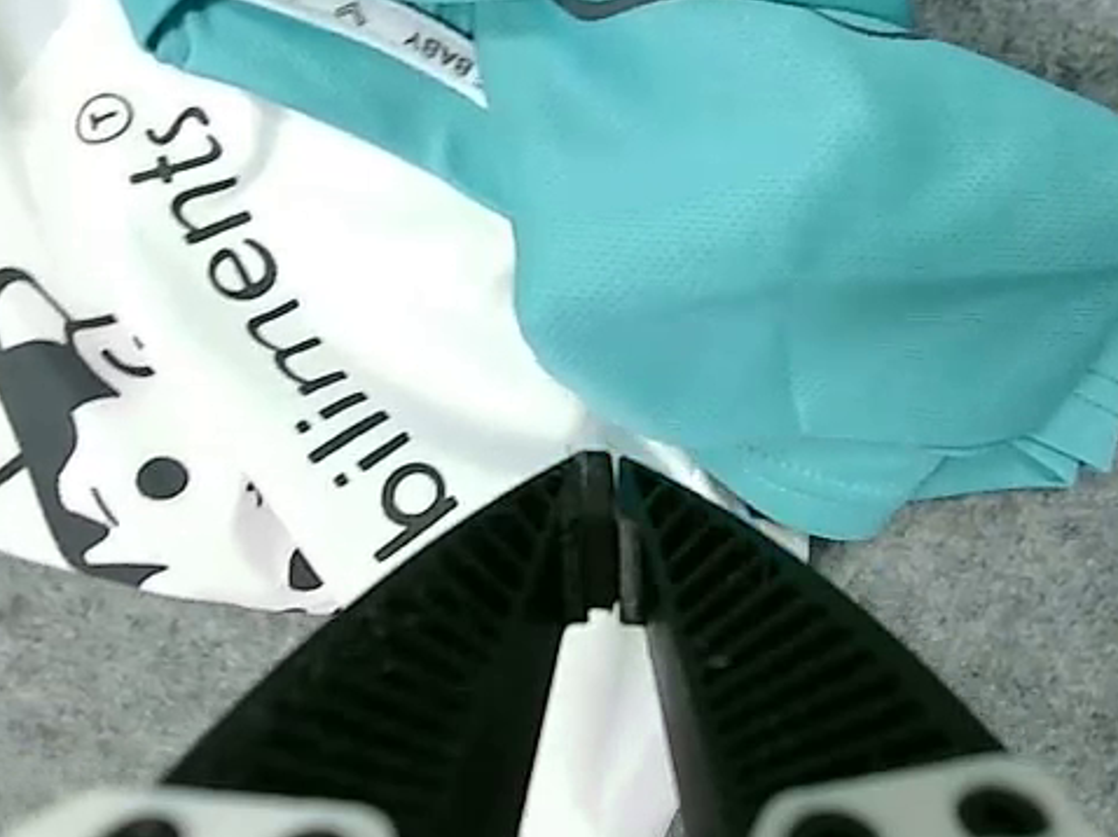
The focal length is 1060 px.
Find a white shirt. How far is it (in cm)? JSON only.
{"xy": [50, 52], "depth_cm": 21.7}
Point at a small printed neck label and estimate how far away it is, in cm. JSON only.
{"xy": [368, 15], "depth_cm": 20.2}
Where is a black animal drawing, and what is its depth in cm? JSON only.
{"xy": [40, 429], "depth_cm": 21.0}
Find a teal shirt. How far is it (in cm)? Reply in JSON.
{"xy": [819, 230], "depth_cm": 17.7}
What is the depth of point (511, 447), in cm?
21.8
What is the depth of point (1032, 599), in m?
0.25
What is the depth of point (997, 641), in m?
0.26
